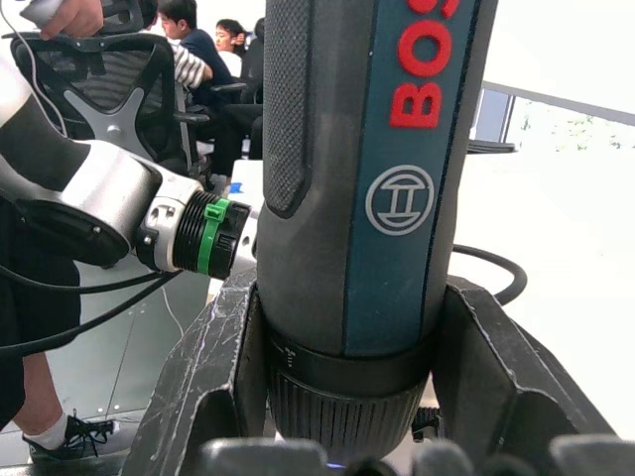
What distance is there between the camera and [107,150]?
0.798 ft

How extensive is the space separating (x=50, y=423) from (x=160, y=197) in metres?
1.056

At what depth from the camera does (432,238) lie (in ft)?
0.211

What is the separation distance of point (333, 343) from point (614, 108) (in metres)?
1.158

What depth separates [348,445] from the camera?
0.082m

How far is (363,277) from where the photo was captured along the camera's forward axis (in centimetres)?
6.3

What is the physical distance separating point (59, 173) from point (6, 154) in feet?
0.085

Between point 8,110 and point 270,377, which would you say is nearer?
point 270,377

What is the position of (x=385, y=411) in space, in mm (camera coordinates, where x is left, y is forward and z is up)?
(-13, 77, -35)

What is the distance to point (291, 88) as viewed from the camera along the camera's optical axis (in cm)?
5.9

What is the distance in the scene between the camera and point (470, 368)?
0.067m

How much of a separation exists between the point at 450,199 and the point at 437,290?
1.7 centimetres

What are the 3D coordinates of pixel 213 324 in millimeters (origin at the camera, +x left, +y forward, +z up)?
(18, 68, -16)

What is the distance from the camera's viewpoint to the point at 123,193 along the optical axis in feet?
0.776

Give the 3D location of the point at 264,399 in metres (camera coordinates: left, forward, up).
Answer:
(0.011, 0.079, -0.033)

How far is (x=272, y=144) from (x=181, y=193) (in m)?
0.204

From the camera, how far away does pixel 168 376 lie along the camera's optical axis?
0.061m

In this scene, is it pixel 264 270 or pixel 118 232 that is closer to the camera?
pixel 264 270

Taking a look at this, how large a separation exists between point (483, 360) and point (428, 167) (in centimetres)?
3.3

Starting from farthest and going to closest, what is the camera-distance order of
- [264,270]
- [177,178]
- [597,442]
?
[177,178]
[264,270]
[597,442]

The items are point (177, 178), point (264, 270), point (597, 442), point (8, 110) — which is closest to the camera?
point (597, 442)

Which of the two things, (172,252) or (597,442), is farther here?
(172,252)

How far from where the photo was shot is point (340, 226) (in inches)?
2.37
